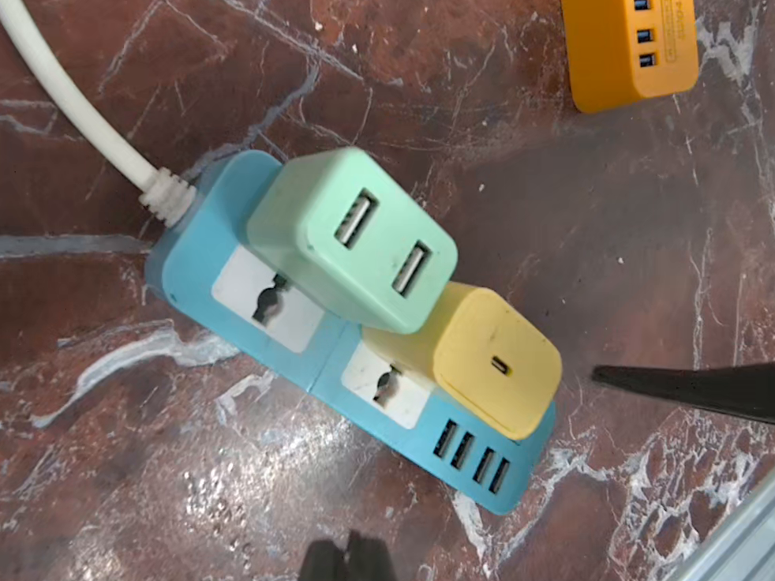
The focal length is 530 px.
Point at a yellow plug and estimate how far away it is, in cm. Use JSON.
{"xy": [480, 353], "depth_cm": 13.7}
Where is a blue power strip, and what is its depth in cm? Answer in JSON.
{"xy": [206, 271], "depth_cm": 14.6}
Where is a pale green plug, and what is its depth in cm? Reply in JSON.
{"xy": [338, 227], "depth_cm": 11.3}
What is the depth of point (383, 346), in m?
0.157
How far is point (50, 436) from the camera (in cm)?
15.7
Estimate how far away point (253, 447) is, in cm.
18.6
